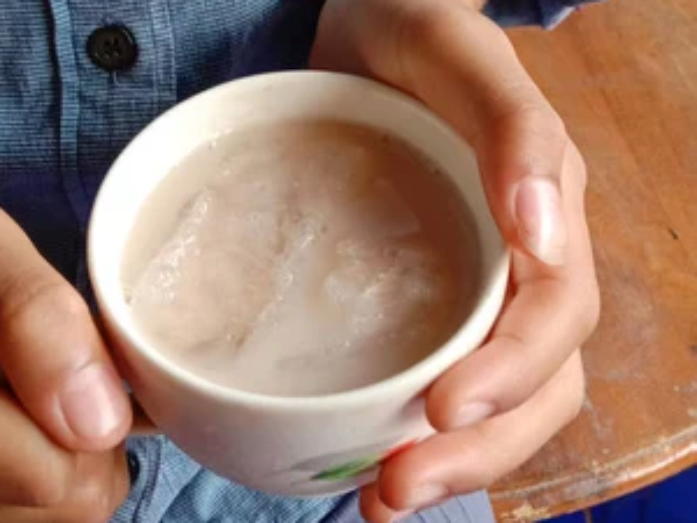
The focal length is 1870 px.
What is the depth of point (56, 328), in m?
0.436
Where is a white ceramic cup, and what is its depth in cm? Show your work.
Position in the image: (284, 421)
Endpoints: (275, 73), (289, 491)
Size in the image = √((289 − 275)² + (491 − 73)²) = 418 px
Real size ≈ 9.7 cm
Depth = focal length × real size / size in the image = 1870 × 9.7 / 418 = 43.4 cm
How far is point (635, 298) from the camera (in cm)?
65.0
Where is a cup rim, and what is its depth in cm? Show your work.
Position in the image: (319, 400)
Endpoints: (87, 252), (505, 289)
Size in the image = √((505 − 87)² + (289 − 252)²) = 420 px
Real size ≈ 9.7 cm
Depth = focal length × real size / size in the image = 1870 × 9.7 / 420 = 43.2 cm
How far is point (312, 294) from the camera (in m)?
0.452
